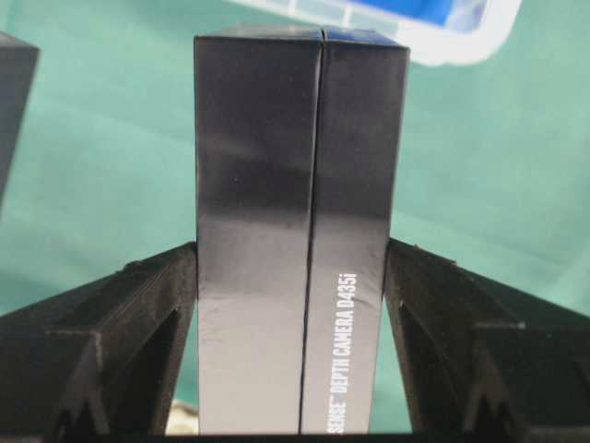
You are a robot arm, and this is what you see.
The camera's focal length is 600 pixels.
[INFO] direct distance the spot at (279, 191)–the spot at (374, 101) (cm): 3.0
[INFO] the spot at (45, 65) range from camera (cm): 52.2
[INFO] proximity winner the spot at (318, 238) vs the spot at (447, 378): spot at (447, 378)
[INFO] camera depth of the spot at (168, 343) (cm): 13.1
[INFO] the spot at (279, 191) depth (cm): 14.2
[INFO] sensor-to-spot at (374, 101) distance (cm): 13.8
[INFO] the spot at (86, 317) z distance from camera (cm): 9.9
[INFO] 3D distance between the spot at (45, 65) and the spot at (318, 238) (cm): 45.9
